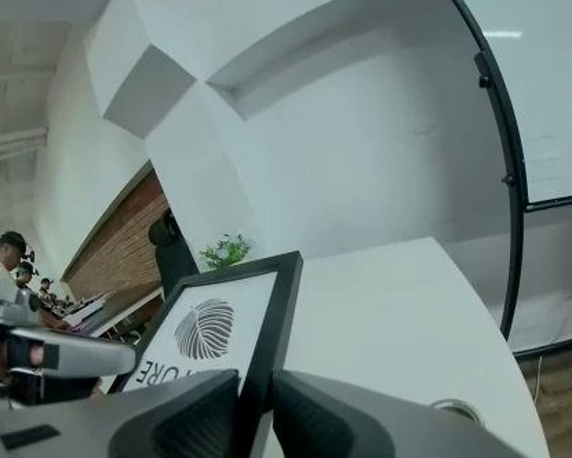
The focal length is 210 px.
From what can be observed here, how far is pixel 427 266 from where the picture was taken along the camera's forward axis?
1.320 ft

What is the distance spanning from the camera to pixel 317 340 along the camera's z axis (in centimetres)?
29.6

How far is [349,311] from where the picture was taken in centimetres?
34.9

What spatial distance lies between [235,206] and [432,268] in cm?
62.3

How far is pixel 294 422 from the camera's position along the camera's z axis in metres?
0.07

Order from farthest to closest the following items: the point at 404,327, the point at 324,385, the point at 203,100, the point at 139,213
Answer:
the point at 139,213
the point at 203,100
the point at 404,327
the point at 324,385

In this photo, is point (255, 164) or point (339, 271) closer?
point (339, 271)

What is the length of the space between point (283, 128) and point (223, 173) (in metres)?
0.28

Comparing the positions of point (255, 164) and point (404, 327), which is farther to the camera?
point (255, 164)

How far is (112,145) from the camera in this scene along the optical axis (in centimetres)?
102.4

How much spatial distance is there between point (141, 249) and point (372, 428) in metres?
1.82

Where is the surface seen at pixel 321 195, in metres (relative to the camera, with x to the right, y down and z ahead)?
(0.136, -0.129, 0.805)

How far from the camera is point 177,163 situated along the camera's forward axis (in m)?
0.80

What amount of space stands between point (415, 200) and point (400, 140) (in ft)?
0.68

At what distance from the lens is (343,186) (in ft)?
2.52

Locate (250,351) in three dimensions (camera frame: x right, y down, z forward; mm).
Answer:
(-21, 74, 111)

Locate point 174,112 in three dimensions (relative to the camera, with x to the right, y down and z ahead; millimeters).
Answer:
(-422, -480, 732)

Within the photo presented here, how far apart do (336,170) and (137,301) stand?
1444mm

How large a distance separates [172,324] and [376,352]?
0.822 ft

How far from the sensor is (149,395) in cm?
5.4

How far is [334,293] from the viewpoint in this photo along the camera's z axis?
1.404 ft

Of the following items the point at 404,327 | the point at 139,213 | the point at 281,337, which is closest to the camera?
the point at 281,337

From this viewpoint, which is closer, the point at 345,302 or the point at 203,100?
the point at 345,302
